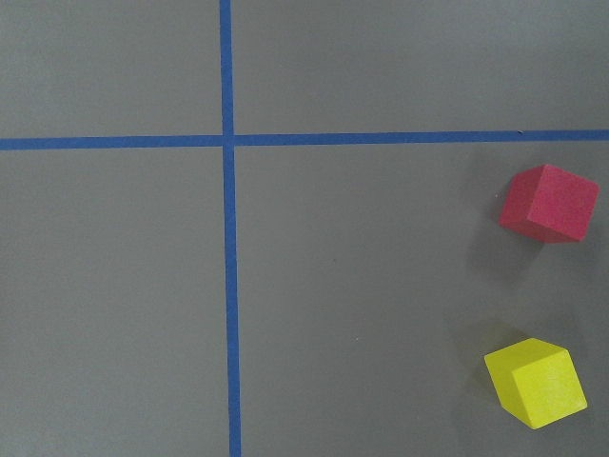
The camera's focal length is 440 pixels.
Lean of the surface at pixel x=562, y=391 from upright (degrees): 88
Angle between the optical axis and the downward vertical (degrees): 4
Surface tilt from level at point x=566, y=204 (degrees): 2
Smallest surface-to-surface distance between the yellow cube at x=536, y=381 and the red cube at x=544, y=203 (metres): 0.083
